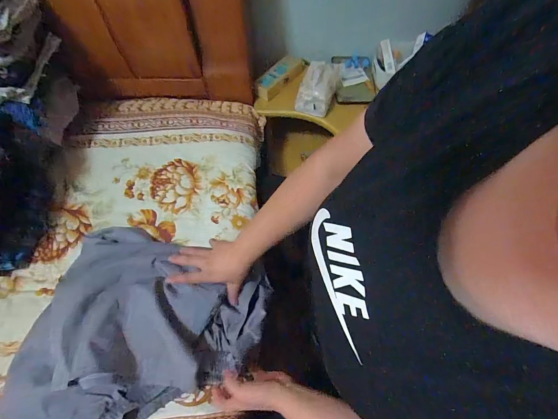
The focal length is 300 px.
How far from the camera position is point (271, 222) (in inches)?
18.21

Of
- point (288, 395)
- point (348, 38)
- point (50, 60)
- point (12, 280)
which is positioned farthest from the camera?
point (348, 38)

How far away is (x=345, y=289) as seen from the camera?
278 mm

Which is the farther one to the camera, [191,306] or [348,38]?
[348,38]

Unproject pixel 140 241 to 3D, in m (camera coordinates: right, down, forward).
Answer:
(-0.266, 0.063, 0.584)

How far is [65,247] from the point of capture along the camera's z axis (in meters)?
0.63

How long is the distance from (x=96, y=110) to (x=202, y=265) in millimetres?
521

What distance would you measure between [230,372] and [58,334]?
0.29 metres

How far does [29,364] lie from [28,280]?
7.84 inches

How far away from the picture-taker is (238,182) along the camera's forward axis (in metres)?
0.69

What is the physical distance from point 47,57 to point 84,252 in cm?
44.5

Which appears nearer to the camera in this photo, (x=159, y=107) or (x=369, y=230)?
(x=369, y=230)

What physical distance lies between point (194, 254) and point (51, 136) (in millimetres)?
469

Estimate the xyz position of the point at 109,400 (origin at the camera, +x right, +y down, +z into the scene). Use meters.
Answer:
(-0.262, 0.295, 0.456)

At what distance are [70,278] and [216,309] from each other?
0.26m

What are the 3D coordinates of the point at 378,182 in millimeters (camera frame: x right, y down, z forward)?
(94, -25, 275)

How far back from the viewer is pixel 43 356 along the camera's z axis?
18.66 inches

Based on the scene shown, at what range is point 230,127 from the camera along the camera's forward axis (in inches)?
30.24

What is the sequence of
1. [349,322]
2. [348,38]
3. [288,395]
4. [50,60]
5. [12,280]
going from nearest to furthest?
[349,322] → [288,395] → [12,280] → [50,60] → [348,38]

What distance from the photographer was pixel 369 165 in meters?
0.29

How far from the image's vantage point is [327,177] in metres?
0.41

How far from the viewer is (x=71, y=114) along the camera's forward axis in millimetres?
743
